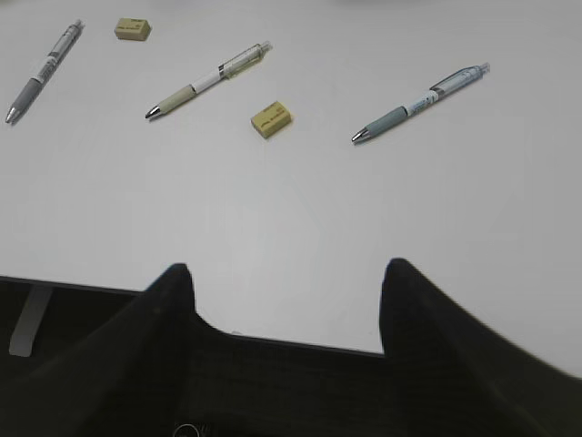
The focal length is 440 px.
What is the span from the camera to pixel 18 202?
405 mm

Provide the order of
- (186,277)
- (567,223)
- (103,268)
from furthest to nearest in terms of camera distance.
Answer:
1. (103,268)
2. (567,223)
3. (186,277)

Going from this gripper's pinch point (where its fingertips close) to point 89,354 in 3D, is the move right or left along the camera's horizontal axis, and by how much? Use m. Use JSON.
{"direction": "left", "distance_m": 0.034}

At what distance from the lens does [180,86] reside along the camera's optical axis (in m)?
0.446

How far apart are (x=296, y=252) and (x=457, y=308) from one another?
25.8 centimetres

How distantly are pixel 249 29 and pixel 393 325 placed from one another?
16.78 inches

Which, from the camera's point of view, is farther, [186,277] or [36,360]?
[36,360]

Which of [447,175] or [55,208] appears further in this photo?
[55,208]

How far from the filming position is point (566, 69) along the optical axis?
39.6cm

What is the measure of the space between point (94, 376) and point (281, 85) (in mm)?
387

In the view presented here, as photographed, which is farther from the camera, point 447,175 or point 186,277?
point 447,175

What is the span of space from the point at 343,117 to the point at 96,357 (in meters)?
0.352

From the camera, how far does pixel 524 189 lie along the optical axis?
34.9 centimetres

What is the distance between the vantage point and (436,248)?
336 millimetres

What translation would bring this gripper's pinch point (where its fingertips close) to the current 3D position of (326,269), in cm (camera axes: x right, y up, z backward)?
(2.7, -2.6, -21.8)

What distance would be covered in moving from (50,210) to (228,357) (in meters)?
0.747

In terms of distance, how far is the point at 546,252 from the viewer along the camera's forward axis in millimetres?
324

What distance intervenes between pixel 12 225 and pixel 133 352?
38.3 centimetres

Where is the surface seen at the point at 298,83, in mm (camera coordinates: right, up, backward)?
(6, 114, -429)

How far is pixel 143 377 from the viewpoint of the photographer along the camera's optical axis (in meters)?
0.083

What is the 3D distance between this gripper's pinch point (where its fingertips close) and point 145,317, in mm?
43

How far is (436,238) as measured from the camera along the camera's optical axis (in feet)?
1.113

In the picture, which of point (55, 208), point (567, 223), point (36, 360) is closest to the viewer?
point (567, 223)

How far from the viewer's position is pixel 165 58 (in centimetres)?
46.7

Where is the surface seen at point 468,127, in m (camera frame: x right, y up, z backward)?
(0.150, 0.063, -0.382)

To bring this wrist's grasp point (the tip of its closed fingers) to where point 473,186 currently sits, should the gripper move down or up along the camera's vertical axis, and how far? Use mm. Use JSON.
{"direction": "up", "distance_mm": 38}

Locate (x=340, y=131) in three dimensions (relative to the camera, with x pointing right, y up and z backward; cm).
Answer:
(4.3, 6.2, -39.7)
